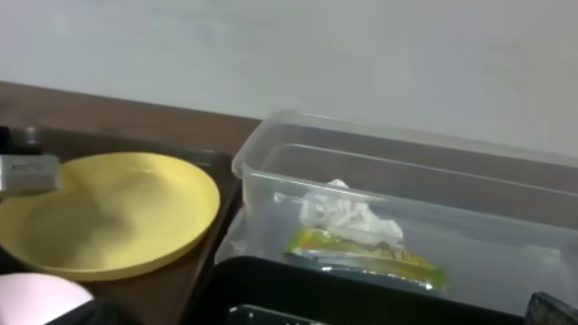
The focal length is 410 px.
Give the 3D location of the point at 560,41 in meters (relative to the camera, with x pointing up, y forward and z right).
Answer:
(0.154, 0.507, 0.345)

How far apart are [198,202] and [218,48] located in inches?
10.90

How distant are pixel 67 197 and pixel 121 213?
56mm

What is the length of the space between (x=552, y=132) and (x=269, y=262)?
1.573 ft

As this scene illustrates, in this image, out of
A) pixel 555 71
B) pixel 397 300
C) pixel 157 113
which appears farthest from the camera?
pixel 157 113

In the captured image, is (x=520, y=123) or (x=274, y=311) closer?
(x=274, y=311)

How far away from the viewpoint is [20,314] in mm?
255

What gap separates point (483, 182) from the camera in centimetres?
37.3

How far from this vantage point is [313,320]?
298 millimetres

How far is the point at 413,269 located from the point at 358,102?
0.315 metres

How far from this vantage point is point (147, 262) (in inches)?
12.44

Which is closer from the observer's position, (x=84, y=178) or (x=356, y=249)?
(x=356, y=249)

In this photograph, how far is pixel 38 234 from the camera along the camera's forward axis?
35.6 centimetres

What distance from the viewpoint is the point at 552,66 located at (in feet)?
1.711

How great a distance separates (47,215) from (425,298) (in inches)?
12.97

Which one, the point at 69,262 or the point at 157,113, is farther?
the point at 157,113

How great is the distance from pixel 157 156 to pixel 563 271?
0.421 metres

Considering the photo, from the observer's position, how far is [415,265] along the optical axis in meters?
0.332

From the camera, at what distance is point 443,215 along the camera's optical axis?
361mm

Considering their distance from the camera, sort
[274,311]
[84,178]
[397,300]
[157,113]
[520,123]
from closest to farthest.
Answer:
[397,300] → [274,311] → [84,178] → [520,123] → [157,113]

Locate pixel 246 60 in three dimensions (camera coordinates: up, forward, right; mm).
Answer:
(145, 597, -59)

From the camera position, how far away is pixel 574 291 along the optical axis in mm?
343

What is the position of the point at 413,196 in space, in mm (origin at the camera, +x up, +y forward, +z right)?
(-33, 391, 121)
